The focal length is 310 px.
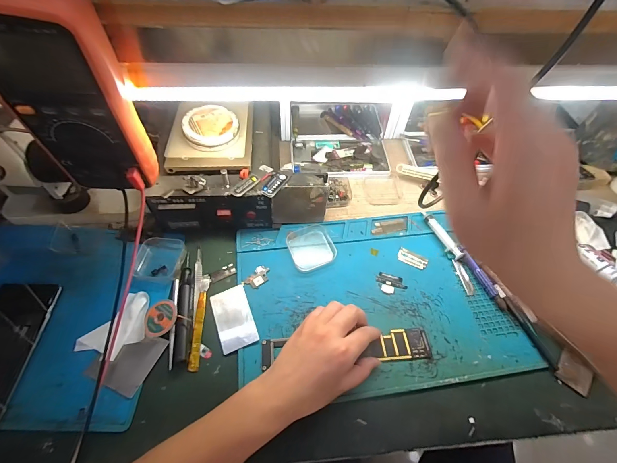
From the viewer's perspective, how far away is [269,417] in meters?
0.28

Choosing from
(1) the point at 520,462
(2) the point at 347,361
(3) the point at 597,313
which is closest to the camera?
(3) the point at 597,313

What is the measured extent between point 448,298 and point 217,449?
1.063ft

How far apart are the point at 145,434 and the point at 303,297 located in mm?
226

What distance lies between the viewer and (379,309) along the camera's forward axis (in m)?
0.41

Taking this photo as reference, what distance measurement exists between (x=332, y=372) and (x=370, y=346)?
89 millimetres

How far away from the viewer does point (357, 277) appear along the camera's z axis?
1.415 ft

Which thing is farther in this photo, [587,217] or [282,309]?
[587,217]

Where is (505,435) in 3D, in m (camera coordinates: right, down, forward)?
(0.210, 0.218, 0.330)

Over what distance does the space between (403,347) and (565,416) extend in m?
0.18

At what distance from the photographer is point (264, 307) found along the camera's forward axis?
0.40 meters

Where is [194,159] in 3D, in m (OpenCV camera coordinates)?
(-0.151, -0.096, 0.411)

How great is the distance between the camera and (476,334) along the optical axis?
39.3 cm

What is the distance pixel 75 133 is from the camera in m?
0.27

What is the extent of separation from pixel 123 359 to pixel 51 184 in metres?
0.23

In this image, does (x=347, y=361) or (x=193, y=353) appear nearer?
(x=347, y=361)

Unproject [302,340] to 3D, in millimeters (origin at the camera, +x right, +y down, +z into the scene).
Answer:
(-7, 117, 333)

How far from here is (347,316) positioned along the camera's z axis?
343mm

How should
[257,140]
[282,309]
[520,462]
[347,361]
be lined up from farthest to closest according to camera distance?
[520,462] → [257,140] → [282,309] → [347,361]

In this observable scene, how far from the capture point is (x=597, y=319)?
17.0 centimetres

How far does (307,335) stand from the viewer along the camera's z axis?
335mm

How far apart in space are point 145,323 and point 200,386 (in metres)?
0.10

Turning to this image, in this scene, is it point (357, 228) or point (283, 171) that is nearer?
point (283, 171)
